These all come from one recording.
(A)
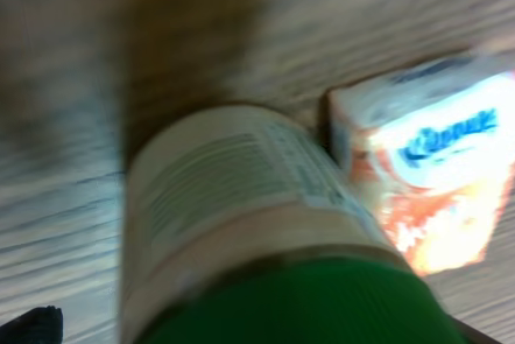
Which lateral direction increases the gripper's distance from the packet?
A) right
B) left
B
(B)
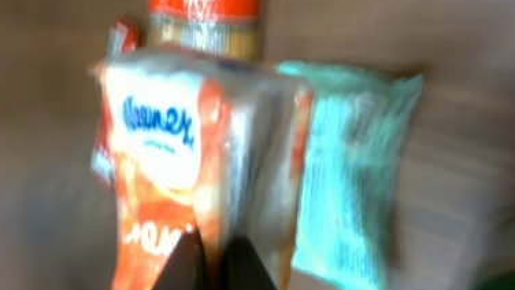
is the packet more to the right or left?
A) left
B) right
B
